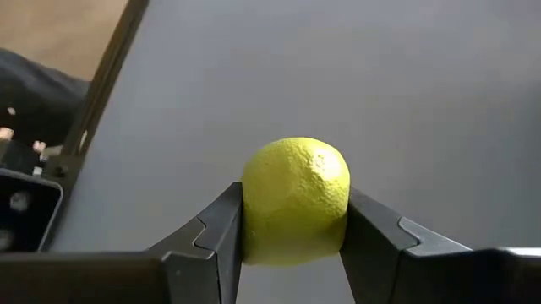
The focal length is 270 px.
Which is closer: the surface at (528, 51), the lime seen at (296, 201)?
The lime seen at (296, 201).

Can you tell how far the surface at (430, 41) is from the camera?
Approx. 19.5 cm.

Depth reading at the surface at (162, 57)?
Approx. 20.5 cm.

